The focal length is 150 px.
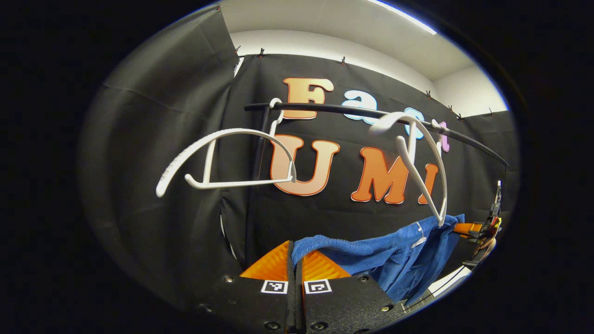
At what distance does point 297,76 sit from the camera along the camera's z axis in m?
0.69

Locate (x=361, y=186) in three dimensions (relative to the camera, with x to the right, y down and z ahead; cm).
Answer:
(32.6, 9.7, 69.2)

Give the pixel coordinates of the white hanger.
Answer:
(417,153)

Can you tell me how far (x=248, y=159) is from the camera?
0.74 m

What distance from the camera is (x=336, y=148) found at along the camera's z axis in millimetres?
689

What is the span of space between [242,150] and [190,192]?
357mm

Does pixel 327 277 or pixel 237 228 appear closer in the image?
pixel 327 277

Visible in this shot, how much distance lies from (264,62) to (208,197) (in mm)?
956

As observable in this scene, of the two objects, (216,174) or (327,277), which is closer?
(327,277)

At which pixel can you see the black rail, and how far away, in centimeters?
(371, 114), 22.6 centimeters

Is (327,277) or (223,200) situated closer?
(327,277)

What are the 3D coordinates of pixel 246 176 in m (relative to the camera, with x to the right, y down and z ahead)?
(-0.262, 0.041, 0.749)

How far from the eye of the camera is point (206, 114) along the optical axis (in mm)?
538

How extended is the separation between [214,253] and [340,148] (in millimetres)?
959

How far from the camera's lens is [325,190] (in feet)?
2.31

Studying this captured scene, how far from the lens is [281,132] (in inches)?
27.54

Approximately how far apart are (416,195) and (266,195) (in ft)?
2.92

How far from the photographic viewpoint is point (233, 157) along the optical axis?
0.71 m

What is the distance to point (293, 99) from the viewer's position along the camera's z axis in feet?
2.27

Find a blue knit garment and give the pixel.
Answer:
(385, 253)
